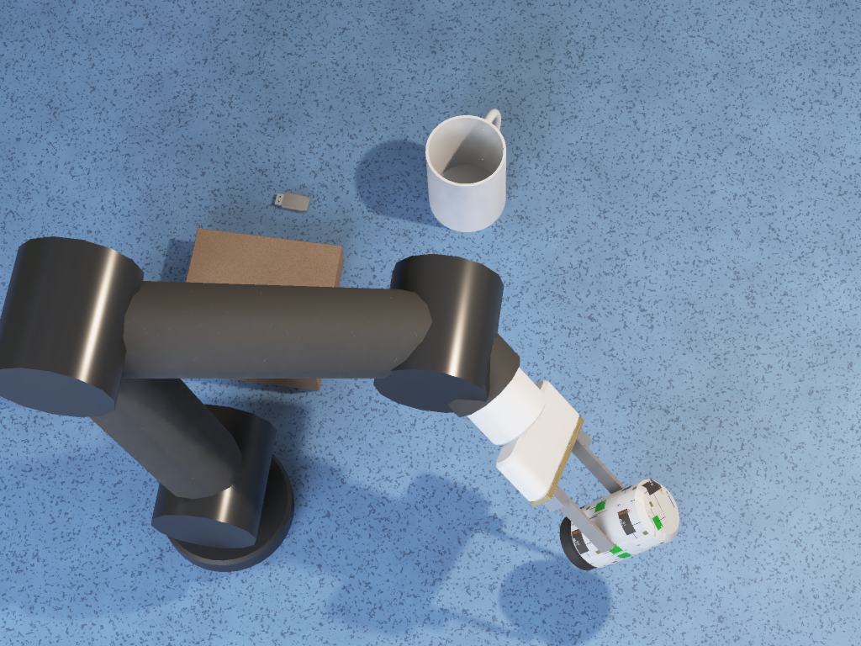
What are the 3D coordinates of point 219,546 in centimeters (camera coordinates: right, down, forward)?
(-21.7, 22.9, 183.7)

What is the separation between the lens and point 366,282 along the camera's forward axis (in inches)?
79.38

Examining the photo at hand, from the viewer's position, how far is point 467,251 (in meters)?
2.03

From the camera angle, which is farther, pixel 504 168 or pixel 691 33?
pixel 691 33

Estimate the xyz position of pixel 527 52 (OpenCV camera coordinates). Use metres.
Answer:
(0.116, -0.322, 2.127)

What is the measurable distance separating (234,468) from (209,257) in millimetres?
323

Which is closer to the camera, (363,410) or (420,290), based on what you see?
(420,290)

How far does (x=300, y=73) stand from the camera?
2.13 m

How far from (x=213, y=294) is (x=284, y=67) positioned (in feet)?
2.17

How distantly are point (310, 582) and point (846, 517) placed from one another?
570 mm

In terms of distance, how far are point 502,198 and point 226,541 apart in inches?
19.83

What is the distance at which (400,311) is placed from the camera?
162.5 centimetres

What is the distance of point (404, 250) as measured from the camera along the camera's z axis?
2030 mm

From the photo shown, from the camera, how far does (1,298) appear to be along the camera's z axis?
2.02 metres

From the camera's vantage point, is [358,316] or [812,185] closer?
[358,316]

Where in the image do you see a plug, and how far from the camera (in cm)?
(293,202), 205.0 cm

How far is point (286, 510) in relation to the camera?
1.88 metres

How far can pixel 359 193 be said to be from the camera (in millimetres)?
2061

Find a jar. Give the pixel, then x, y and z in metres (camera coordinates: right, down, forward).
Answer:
(625, 524), at (0.188, 0.194, 1.724)
